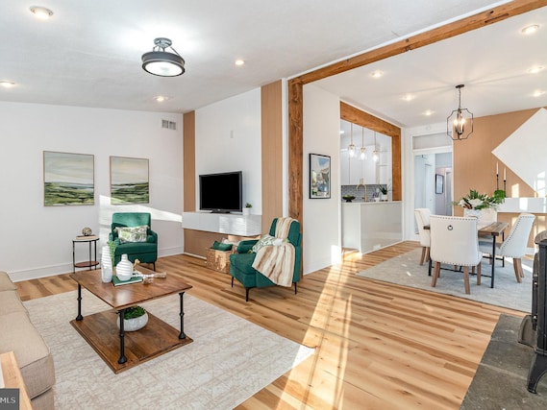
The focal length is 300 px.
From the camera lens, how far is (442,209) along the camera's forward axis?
9752 mm

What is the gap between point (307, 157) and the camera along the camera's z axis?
473 centimetres

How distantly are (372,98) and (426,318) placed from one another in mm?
3915

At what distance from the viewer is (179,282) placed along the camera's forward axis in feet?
8.89

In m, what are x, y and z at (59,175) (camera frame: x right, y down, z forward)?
(-3.46, -0.48, 4.73)

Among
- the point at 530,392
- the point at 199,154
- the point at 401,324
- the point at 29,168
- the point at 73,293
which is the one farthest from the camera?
the point at 199,154

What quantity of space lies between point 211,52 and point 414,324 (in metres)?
3.53

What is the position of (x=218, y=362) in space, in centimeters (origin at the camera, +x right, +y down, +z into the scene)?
(-41, 118, 226)

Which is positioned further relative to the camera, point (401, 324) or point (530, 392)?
point (401, 324)

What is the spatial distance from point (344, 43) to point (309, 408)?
3.39 metres

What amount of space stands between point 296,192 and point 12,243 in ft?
14.2

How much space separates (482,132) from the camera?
6749 mm

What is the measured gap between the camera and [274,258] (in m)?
3.59

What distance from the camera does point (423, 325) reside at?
115 inches

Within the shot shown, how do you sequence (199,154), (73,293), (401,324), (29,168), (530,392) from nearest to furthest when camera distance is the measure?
(530,392) < (401,324) < (73,293) < (29,168) < (199,154)

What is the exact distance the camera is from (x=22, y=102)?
4.41 metres

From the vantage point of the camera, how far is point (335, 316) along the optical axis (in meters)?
3.14

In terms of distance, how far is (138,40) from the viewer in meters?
2.97

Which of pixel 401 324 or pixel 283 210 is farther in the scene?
pixel 283 210

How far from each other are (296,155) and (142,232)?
280 centimetres

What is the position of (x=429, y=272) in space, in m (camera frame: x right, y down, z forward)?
(2.30, 1.00, 4.60)

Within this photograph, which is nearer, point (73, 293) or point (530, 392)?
point (530, 392)

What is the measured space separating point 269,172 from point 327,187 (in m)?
1.12
